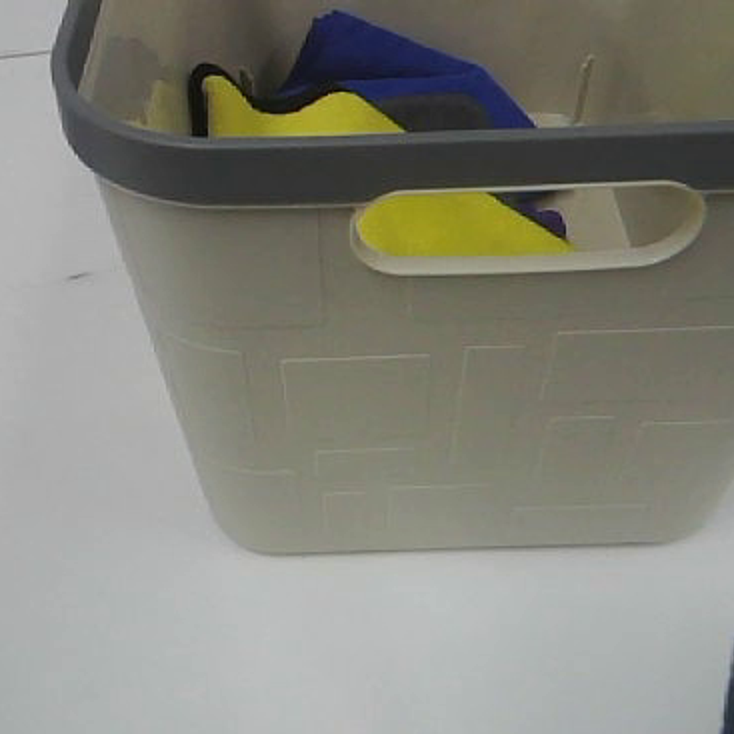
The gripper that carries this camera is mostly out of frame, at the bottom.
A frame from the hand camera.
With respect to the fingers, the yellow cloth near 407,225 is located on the right.
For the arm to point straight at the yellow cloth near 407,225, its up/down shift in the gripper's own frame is 0.3 centimetres up.
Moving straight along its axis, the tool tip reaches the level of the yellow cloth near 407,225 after 36.4 centimetres.
